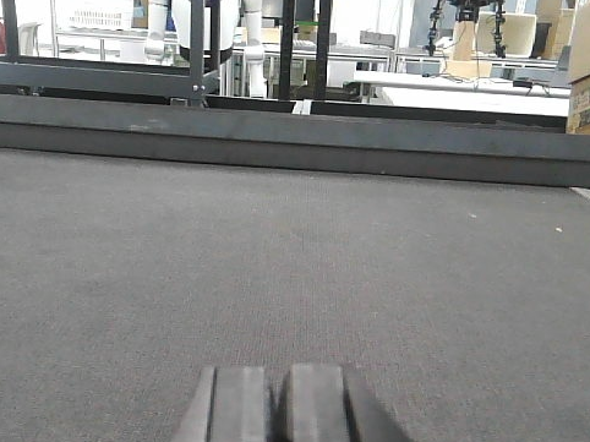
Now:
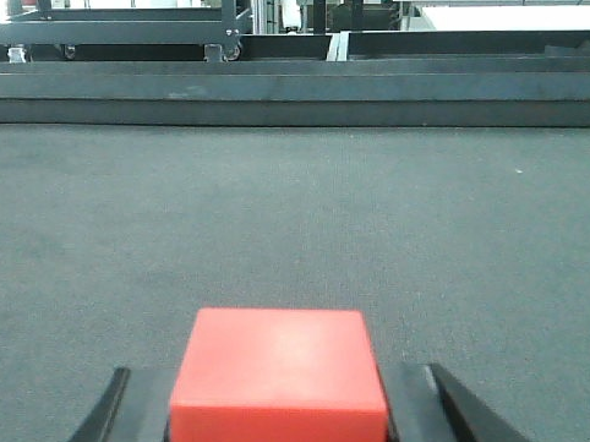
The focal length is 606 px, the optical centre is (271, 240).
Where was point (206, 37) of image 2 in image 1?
[172, 91]
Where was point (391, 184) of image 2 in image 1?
[348, 219]
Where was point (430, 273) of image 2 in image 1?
[386, 296]
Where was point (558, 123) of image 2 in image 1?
[511, 179]
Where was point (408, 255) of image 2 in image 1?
[364, 279]
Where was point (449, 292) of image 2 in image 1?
[405, 313]
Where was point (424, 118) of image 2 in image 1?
[382, 166]
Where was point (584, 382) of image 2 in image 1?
[543, 399]
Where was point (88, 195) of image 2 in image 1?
[34, 210]
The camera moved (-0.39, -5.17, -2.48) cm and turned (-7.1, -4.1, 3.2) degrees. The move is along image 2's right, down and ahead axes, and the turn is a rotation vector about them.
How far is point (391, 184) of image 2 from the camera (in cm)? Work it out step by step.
Same point in image 1: (348, 219)
Lens distortion: small
With the camera's turn undone = (348, 219) rotated by (7.1, 4.1, -3.2) degrees = (390, 137)
Parallax in y = 137 - 184 = -47 px
Pixels from centre = 137 - 240 = -103 px
Depth = (focal length × move down - pixels from centre × move ahead) / parallax = (606 × (-5.17) - (-103) × (-2.48)) / (-47) = (-3133.02 - 255.44) / (-47) = -3388.46 / (-47) = 72.1 cm
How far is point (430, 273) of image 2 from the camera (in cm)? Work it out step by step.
Same point in image 1: (386, 296)
Lens distortion: small
With the camera's turn undone = (386, 296) rotated by (7.1, 4.1, -3.2) degrees = (432, 213)
Parallax in y = 213 - 273 = -60 px
Pixels from centre = 213 - 240 = -27 px
Depth = (focal length × move down - pixels from centre × move ahead) / parallax = (606 × (-5.17) - (-27) × (-2.48)) / (-60) = (-3133.02 - 66.96) / (-60) = -3199.98 / (-60) = 53.3 cm
